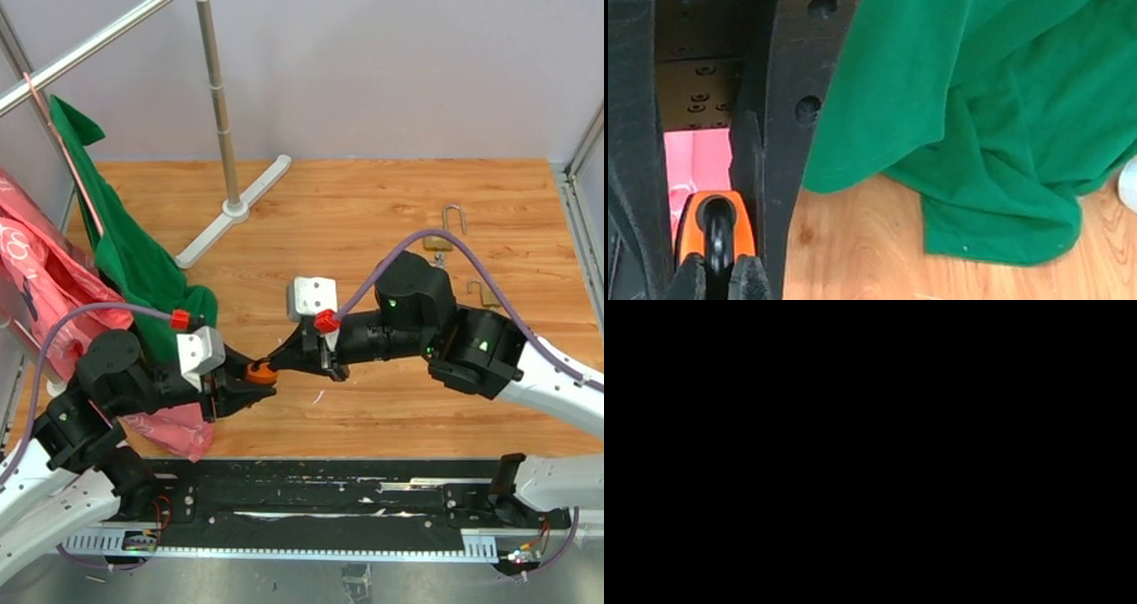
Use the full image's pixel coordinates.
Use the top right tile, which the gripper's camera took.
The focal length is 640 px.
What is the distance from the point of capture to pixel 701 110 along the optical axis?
0.205m

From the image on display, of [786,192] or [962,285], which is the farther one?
[962,285]

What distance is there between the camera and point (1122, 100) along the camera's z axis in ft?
1.846

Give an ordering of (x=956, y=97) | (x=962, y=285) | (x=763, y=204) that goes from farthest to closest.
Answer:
(x=956, y=97), (x=962, y=285), (x=763, y=204)

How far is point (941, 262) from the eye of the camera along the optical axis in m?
0.522

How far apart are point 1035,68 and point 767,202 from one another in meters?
0.430

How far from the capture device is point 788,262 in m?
0.483

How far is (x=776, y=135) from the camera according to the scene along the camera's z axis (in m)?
0.176

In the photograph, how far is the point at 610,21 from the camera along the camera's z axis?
13.5 centimetres

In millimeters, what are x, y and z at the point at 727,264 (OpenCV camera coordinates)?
(-31, 24, 132)

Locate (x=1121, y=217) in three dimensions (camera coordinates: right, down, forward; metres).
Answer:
(0.209, 0.060, 0.593)

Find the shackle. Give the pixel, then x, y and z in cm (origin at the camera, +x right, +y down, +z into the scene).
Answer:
[720, 234], at (-3.4, 1.9, 14.0)

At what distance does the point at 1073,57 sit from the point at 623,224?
18.25 inches

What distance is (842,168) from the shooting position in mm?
382

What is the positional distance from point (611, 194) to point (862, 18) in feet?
0.572

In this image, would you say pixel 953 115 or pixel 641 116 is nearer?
pixel 641 116

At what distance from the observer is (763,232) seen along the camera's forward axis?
0.607 feet

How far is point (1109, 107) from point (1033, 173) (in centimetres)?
8.6
